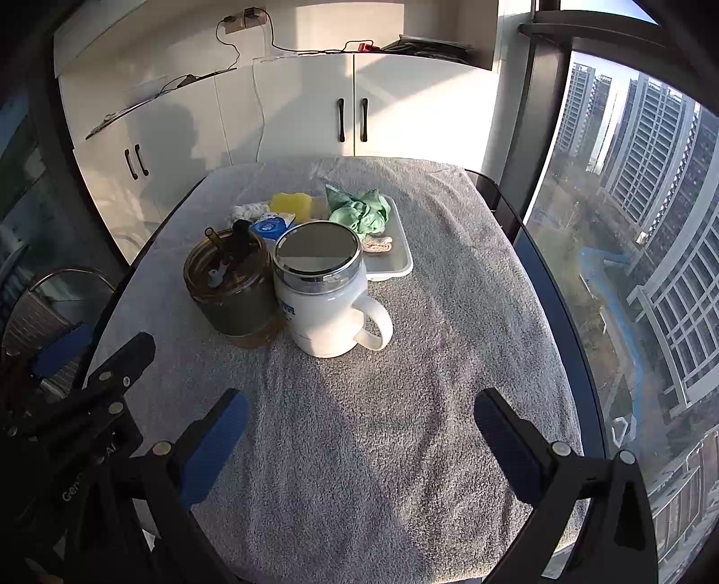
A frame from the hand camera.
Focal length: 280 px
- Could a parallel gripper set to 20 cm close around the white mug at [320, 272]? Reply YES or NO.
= YES.
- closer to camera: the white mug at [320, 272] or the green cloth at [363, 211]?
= white mug
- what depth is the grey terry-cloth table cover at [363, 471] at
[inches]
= 8.7
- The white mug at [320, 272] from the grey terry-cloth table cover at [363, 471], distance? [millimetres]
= 177
